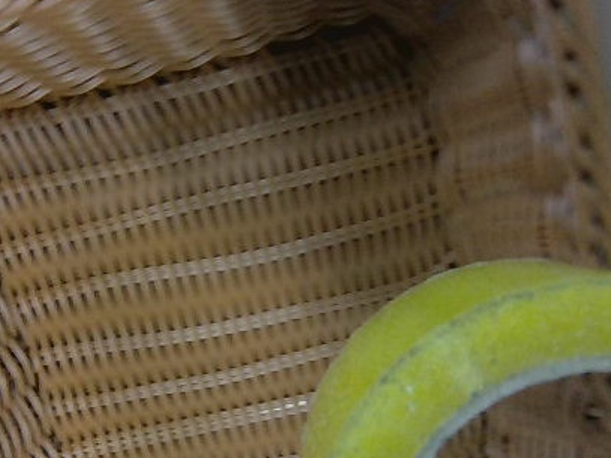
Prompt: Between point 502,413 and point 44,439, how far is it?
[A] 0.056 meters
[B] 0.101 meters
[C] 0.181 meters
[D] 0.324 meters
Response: C

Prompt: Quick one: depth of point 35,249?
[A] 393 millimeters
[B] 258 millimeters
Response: B

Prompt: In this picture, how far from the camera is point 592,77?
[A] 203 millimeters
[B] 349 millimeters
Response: A

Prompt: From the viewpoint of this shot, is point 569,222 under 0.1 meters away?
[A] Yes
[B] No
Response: B

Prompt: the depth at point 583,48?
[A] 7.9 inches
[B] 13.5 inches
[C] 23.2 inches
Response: A

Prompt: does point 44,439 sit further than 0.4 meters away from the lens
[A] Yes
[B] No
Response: B

